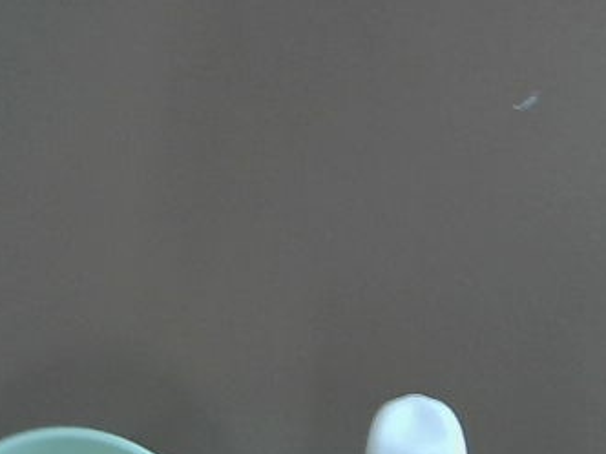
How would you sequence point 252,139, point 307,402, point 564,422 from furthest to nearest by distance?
1. point 252,139
2. point 307,402
3. point 564,422

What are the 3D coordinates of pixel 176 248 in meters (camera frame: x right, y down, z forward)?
(-0.054, 0.009, 0.365)

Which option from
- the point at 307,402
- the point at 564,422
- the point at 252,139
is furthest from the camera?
the point at 252,139

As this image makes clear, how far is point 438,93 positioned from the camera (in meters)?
0.350

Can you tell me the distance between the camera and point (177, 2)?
39.4 cm

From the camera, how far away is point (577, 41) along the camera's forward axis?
0.340 metres

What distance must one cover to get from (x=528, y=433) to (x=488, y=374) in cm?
2.6

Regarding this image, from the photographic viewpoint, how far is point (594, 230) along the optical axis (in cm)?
32.1

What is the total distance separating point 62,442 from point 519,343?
0.560 feet

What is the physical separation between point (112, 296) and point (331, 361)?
0.332 ft

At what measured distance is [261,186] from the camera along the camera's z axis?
36.1 centimetres

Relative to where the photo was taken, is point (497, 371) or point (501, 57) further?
point (501, 57)

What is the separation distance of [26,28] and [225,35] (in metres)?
0.103

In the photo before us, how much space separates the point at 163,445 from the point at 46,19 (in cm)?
21.0

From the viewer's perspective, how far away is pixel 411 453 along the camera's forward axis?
138mm

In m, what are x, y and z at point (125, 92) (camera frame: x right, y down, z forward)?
(-0.081, -0.062, 0.390)

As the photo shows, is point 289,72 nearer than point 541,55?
No

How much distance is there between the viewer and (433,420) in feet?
0.463

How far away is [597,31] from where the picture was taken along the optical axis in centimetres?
33.9

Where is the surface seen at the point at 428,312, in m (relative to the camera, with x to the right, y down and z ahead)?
(0.049, 0.034, 0.330)

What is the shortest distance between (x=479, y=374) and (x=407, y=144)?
9.8 cm

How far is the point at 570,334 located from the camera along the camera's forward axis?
1.031 feet
